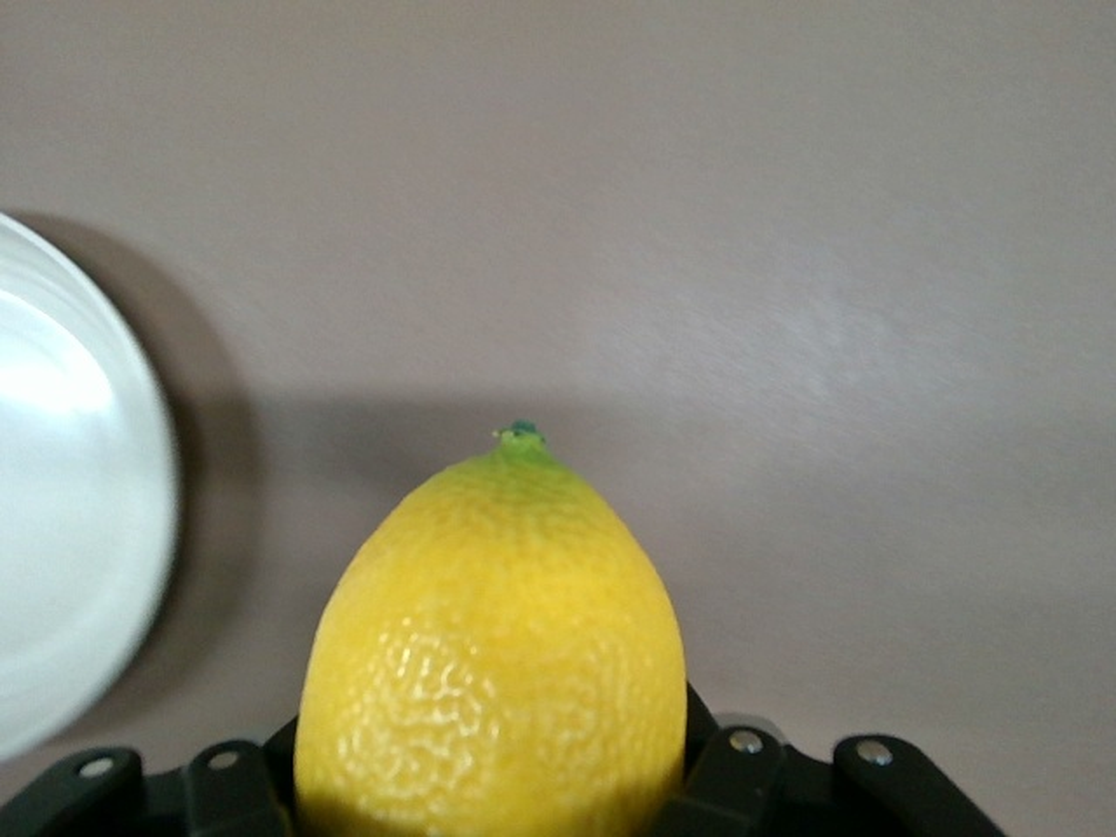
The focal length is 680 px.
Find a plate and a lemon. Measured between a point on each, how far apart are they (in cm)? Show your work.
Plate: at (88, 431), depth ≈ 24.0 cm
Lemon: at (494, 693), depth ≈ 8.9 cm
Offset across the image ≈ 16.5 cm
Depth offset = 24.0 - 8.9 = 15.1 cm
Distance = sqrt(offset across the image^2 + depth offset^2) = sqrt(16.5^2 + 15.1^2) = 22.4 cm
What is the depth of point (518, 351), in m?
0.238
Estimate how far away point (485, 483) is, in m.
0.116
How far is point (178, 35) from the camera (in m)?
0.241
